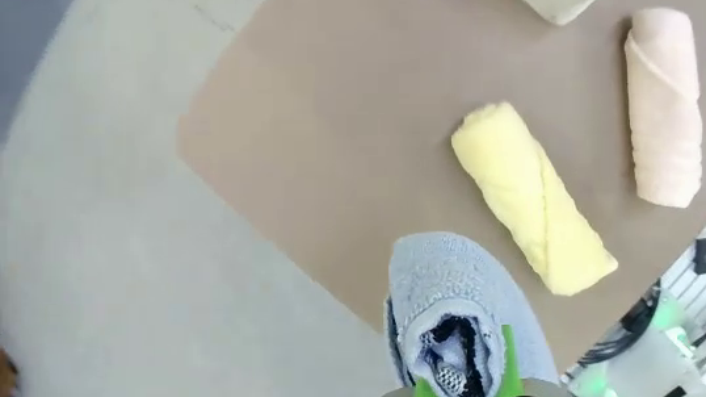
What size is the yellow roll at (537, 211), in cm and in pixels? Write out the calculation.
Actual size ~ 22.8 cm
Endpoints: (473, 113), (587, 287)
Apparent size = sqrt((587 - 473)**2 + (287 - 113)**2) = 208 px
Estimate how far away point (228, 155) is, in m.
0.516
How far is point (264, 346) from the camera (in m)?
1.627
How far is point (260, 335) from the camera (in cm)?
161.5
